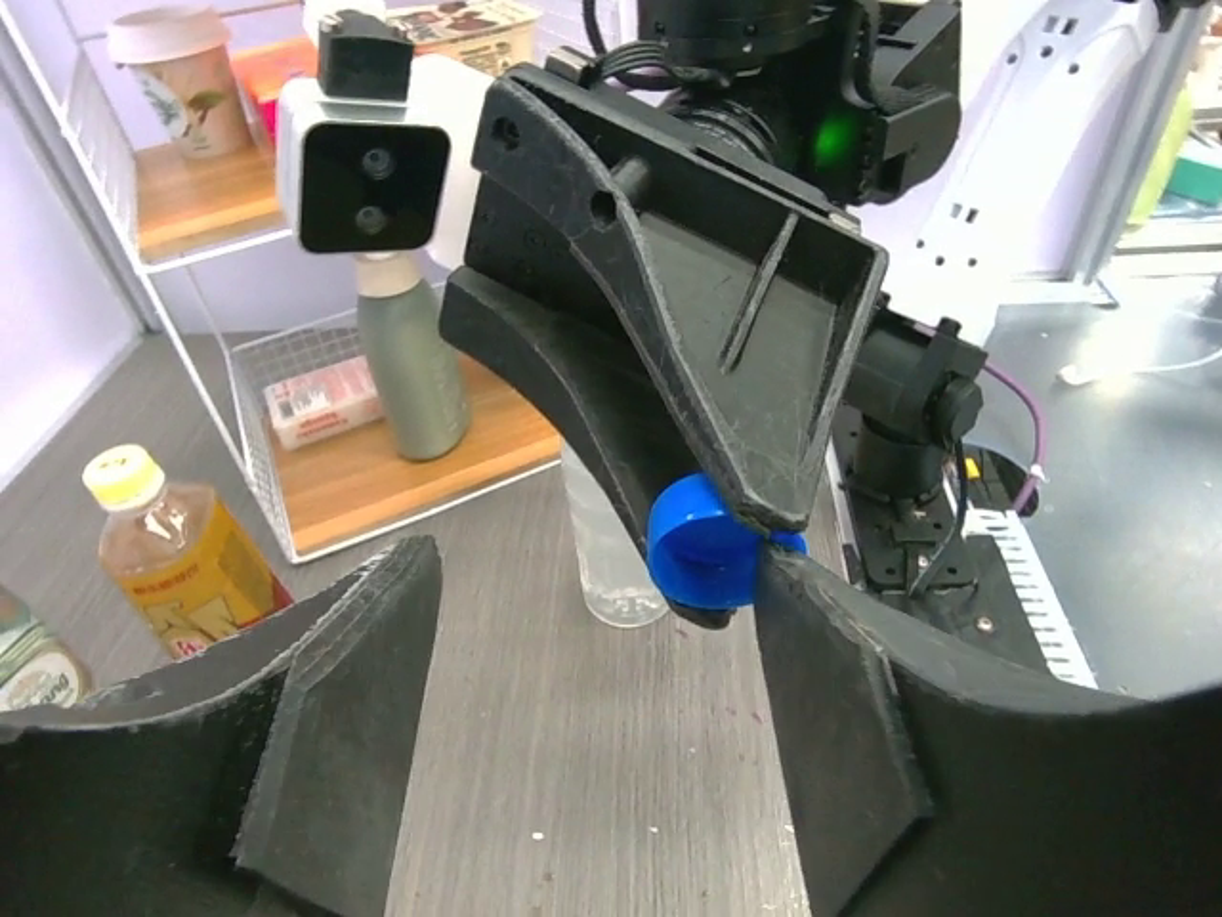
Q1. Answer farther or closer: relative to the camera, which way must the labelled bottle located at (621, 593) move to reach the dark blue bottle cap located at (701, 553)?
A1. Closer

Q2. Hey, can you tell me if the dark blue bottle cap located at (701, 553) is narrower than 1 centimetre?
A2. No

